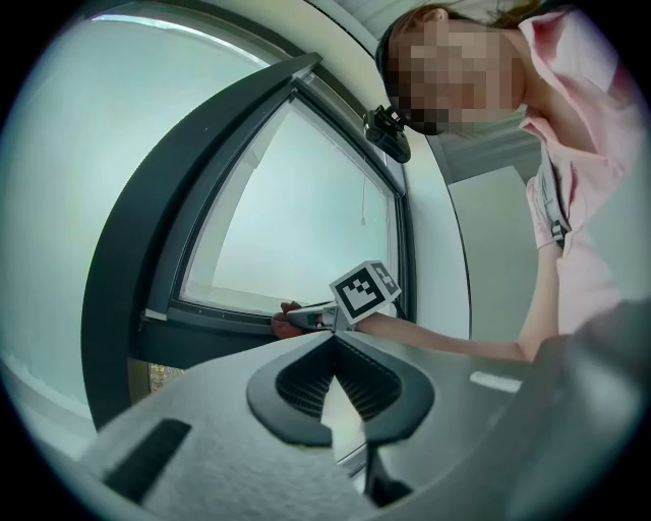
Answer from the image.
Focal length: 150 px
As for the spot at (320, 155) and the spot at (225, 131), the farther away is the spot at (320, 155).
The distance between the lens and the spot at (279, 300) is 35.5 centimeters.
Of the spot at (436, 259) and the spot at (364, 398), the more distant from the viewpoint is the spot at (436, 259).
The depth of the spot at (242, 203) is 32.6 centimeters.
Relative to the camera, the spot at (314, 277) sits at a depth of 44.0 centimeters.
